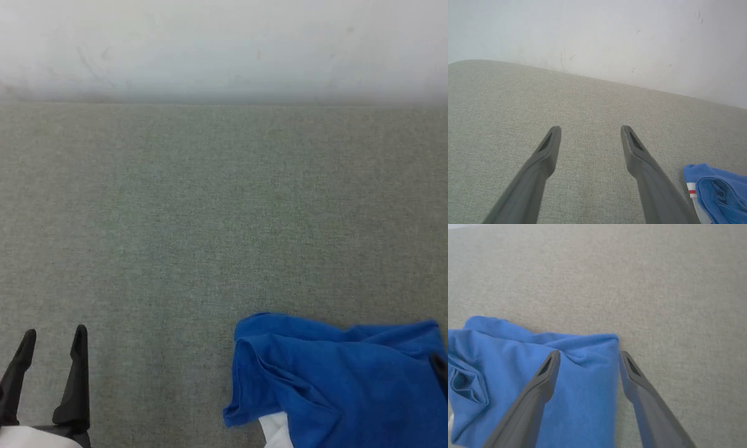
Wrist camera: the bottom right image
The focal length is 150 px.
When the spot at pixel (742, 236) and the garment located at (523, 370) are compared by camera distance, the farther is the spot at pixel (742, 236).
Seen from the camera, the spot at pixel (746, 401) lies at a depth of 160 mm.
From the garment located at (523, 370) to the spot at pixel (636, 272) it is 201 mm.
The spot at pixel (739, 433) and the spot at pixel (746, 401) sit about 33 mm from each other.
From where the picture was taken, the spot at pixel (481, 351) is about 158 mm away.
